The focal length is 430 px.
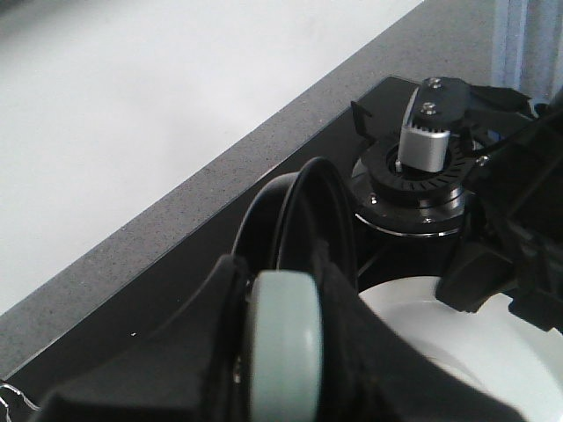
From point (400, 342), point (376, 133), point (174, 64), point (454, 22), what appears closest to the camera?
point (400, 342)

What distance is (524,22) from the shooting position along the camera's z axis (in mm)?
677

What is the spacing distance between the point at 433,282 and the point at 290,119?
0.403 metres

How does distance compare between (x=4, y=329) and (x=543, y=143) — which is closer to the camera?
(x=543, y=143)

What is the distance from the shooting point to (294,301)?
9.1 centimetres

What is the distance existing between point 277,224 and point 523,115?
15.7 cm

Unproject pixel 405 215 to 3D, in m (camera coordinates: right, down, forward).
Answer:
(0.130, 0.026, 0.455)

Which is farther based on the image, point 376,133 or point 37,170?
point 376,133

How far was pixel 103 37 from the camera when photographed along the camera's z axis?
472 millimetres

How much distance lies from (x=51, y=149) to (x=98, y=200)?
0.299 feet

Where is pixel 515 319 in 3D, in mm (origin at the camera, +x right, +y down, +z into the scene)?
(160, 88, 298)

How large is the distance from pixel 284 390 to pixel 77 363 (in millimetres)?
449

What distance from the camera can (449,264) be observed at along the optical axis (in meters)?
0.297

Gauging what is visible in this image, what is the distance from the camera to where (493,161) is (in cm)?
24.9

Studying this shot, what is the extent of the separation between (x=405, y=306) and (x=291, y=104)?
1.445 feet

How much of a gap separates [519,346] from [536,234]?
0.353 feet

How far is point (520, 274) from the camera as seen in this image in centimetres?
22.6

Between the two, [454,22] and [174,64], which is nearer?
[174,64]

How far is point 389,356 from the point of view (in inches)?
2.86

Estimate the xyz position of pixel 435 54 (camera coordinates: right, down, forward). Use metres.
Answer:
(0.240, -0.215, 0.682)

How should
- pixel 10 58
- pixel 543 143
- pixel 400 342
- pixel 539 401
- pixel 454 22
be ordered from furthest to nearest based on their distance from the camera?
pixel 454 22 → pixel 10 58 → pixel 539 401 → pixel 543 143 → pixel 400 342

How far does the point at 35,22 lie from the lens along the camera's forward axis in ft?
1.398

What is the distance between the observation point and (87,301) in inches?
20.17
